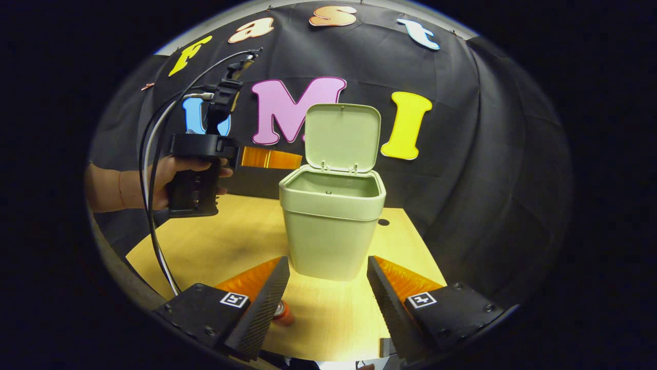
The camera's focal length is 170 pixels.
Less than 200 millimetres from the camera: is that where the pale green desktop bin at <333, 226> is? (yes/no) No
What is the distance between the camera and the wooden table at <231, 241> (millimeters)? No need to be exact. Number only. 471
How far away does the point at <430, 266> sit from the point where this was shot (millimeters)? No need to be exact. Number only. 379
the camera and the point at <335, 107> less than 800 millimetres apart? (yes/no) Yes
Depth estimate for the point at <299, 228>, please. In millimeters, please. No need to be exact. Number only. 300
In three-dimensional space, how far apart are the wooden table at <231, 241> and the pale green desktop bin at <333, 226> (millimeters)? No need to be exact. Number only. 415
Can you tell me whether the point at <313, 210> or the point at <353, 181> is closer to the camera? point at <313, 210>
